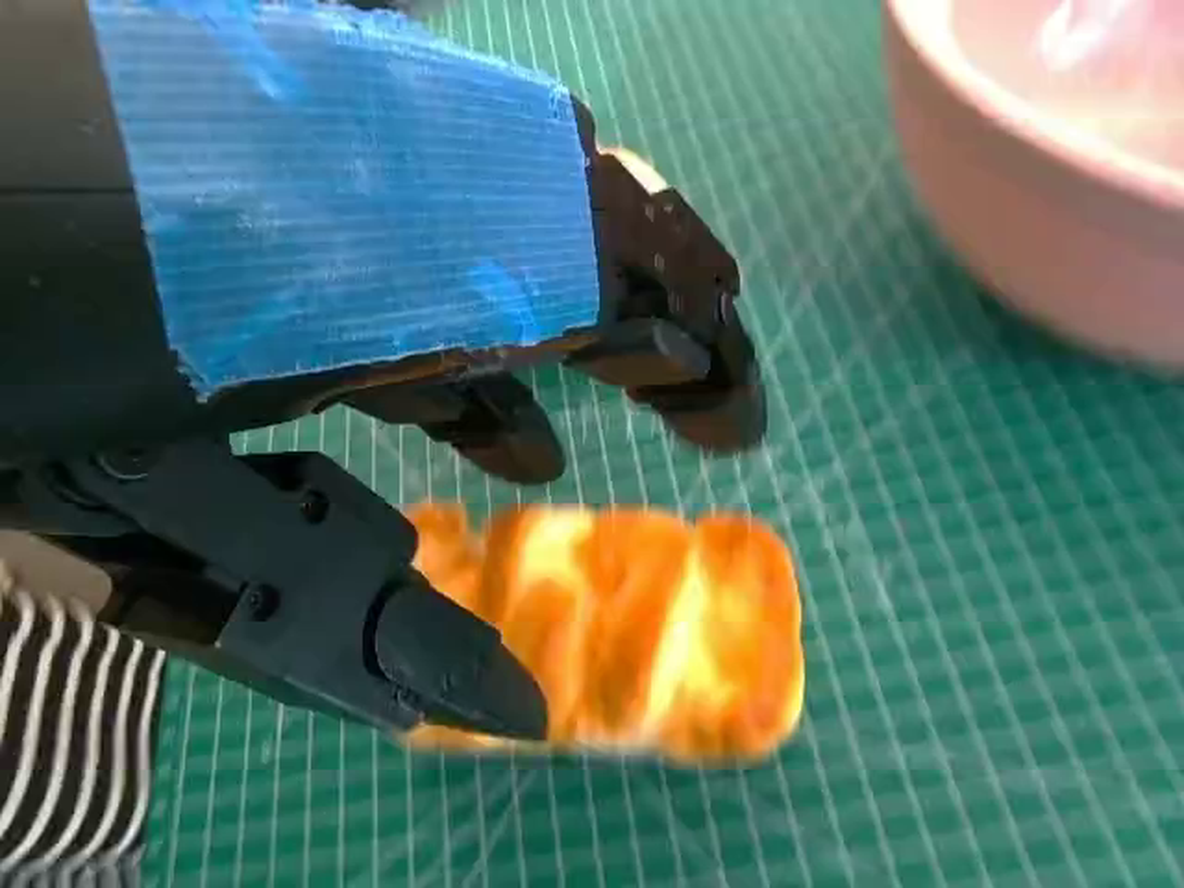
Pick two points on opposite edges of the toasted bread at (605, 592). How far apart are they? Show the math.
Physical span ≈ 5.5 cm
Opposite edges: (600, 751), (608, 506)
Span in pixels = √((608 − 600)² + (751 − 506)²) = 245 px
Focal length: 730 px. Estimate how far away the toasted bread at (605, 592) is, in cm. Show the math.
Distance from the camera = focal length × physical span / span in pixels = 730 × 5.5 / 245 = 16.4 cm
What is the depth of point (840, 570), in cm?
19.9
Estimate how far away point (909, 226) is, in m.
0.250
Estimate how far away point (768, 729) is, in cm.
15.2
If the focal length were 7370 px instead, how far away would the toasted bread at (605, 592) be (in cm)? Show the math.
Distance from the camera = focal length × physical span / span in pixels = 7370 × 5.5 / 245 = 165.4 cm
